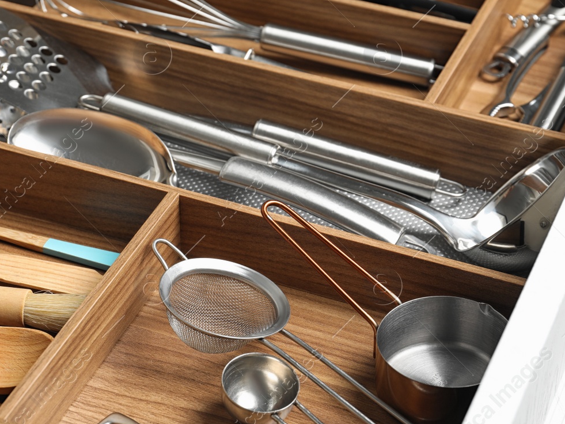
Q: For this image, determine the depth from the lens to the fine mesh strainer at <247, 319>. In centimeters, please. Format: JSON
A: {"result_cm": 72.7}
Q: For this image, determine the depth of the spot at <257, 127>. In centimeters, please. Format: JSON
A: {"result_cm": 85.1}
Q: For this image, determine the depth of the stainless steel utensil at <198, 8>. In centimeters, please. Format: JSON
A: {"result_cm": 98.2}
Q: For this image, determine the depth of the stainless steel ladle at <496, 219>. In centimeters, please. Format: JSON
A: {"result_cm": 79.1}
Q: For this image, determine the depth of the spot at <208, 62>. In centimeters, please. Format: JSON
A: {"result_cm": 85.9}
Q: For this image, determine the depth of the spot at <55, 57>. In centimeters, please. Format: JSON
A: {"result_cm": 88.2}
